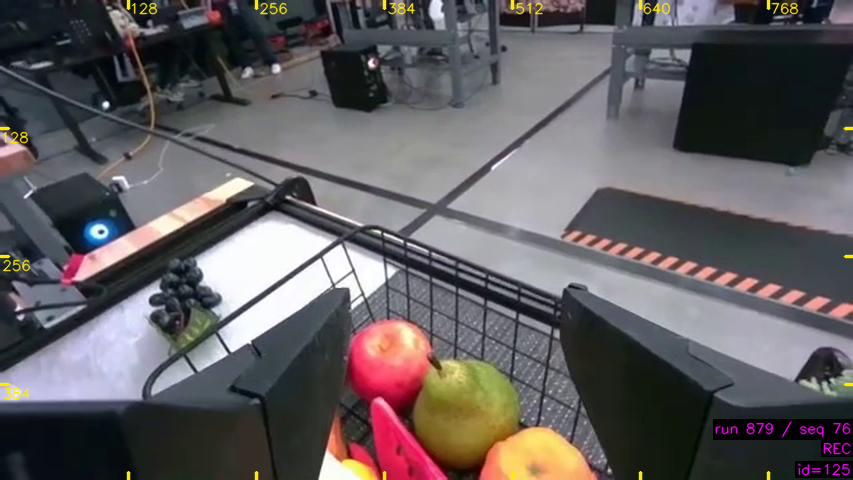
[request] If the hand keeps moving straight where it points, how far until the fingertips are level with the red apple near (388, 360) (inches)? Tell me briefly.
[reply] 7.7 in along the approach axis.
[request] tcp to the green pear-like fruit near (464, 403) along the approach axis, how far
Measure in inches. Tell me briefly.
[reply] Something like 5.5 in.
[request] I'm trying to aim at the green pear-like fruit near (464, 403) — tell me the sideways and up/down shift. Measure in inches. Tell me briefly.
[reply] 0.8 in right and 6.1 in down, roughly.
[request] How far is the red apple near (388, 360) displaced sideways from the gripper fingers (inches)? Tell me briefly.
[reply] Roughly 1.5 in left for the red apple near (388, 360).
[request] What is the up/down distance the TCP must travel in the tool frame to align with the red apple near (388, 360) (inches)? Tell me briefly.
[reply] 6.4 in down.
